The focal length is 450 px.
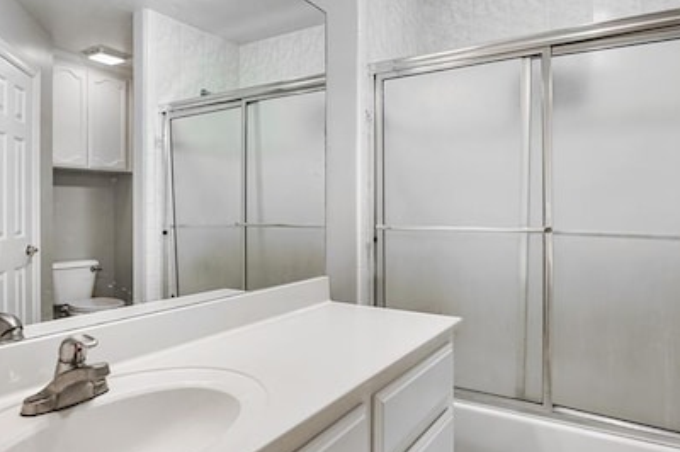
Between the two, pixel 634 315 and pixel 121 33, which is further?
pixel 634 315

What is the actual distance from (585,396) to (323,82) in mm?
1643

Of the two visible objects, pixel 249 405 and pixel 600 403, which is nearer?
pixel 249 405

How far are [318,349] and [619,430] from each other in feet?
4.21

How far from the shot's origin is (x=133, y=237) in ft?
3.92

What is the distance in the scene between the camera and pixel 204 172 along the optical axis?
1430 mm

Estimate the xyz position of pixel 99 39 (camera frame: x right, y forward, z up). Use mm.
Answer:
(-599, 1101, 464)

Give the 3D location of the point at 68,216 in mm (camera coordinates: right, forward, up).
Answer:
(-639, 1056, 23)

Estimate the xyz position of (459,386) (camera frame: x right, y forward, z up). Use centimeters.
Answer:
(53, 206, -72)

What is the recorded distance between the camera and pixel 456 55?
200cm

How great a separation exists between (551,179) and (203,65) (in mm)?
1397

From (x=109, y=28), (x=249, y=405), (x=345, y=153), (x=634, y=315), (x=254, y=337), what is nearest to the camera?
(x=249, y=405)

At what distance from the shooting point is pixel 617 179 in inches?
67.5

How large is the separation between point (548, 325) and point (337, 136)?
1.19 meters

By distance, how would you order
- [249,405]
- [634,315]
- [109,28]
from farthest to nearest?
[634,315] > [109,28] > [249,405]

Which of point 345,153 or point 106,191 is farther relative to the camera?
point 345,153

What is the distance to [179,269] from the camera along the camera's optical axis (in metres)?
1.33

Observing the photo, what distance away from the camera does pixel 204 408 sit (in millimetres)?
956

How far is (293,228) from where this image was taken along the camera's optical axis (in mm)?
1794

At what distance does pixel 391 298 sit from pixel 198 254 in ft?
3.65

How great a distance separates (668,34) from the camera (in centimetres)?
160

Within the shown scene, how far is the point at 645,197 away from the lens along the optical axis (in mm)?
1667

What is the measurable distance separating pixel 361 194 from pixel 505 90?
78 cm
